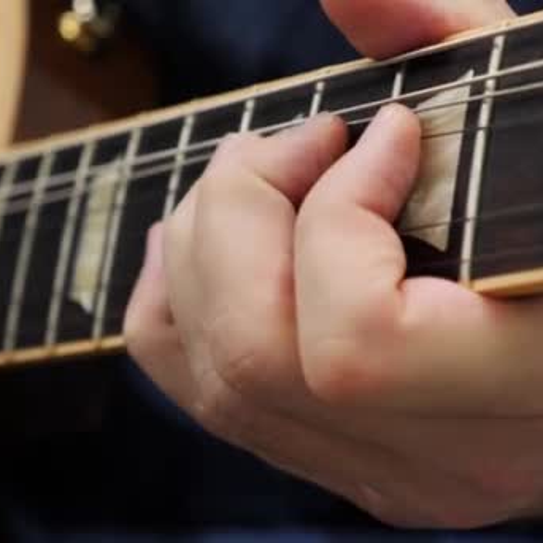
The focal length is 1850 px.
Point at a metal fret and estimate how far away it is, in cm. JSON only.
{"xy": [478, 159], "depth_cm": 35.7}
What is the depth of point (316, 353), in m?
0.35
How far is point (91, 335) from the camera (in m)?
0.46
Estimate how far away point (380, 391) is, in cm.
34.9
